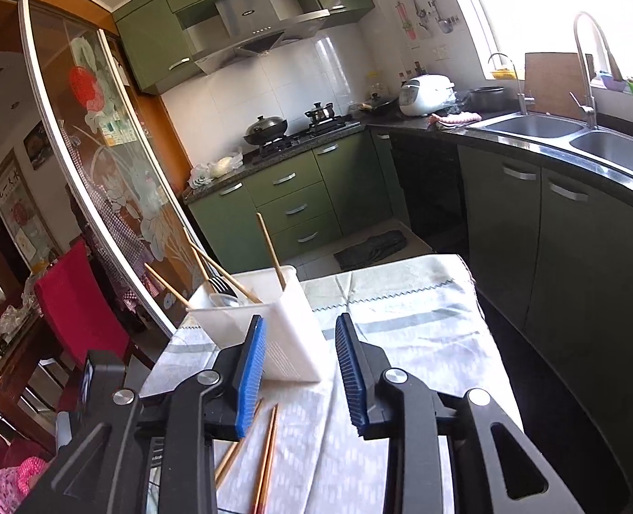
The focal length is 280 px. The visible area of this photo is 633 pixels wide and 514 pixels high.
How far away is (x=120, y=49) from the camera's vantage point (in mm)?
1169

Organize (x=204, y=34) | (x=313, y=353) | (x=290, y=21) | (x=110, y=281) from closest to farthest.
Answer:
(x=313, y=353), (x=110, y=281), (x=290, y=21), (x=204, y=34)

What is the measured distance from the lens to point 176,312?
1.122 m

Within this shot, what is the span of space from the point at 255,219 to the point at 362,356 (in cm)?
177.2

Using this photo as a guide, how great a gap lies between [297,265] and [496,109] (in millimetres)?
1612

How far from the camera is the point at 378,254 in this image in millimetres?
1814

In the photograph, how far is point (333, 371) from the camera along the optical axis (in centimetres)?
36.2

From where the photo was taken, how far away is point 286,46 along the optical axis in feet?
5.725

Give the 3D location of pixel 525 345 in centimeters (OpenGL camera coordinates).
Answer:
(82.2, -34.3, -83.8)

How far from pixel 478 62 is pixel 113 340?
7.551 ft

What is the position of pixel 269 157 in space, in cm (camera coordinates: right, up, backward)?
(-28.7, 62.2, -166.0)

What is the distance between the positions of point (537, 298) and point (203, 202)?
1.799 m

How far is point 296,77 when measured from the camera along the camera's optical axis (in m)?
1.877

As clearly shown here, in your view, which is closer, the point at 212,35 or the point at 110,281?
the point at 110,281

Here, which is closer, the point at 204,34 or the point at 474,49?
the point at 474,49

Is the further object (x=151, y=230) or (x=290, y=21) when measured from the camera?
(x=290, y=21)

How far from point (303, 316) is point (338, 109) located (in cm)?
214.9

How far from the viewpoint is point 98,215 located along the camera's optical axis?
2.526 feet

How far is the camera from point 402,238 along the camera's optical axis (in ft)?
6.064

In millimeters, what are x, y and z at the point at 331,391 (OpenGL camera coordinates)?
(21, -173, -336)

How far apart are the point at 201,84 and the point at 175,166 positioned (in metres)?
0.701

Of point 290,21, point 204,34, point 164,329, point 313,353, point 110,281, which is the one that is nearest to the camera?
point 313,353

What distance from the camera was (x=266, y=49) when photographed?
1.560 meters
